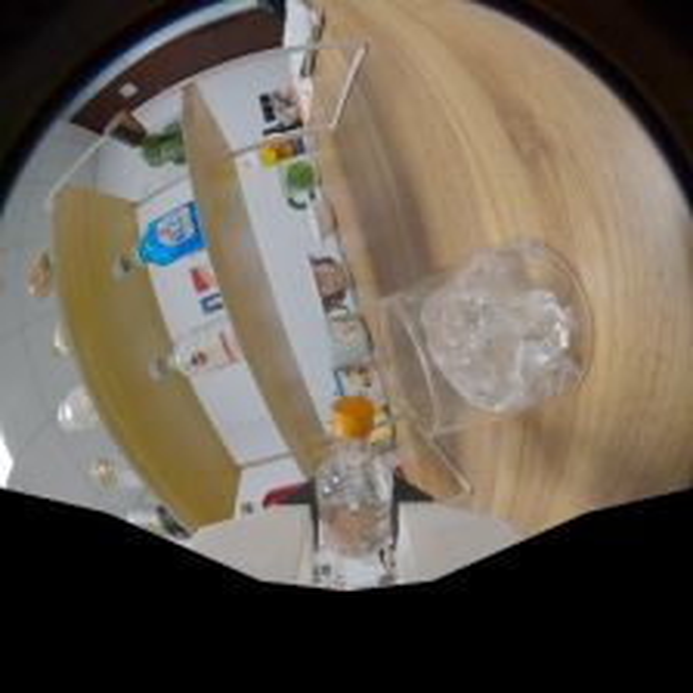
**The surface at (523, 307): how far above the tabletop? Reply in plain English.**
Its height is 0.035 metres.

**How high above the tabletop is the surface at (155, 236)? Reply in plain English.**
It's 0.202 metres up.

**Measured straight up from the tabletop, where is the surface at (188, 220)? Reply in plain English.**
Its height is 0.171 metres.

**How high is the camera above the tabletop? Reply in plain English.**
The camera is at 0.108 metres.

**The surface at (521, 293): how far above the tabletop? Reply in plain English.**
Its height is 0.033 metres.

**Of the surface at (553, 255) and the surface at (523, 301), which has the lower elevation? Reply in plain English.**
It's the surface at (553, 255).

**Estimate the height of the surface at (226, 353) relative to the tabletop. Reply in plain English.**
It's 0.177 metres up.

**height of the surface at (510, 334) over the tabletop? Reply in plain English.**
Its height is 0.045 metres.

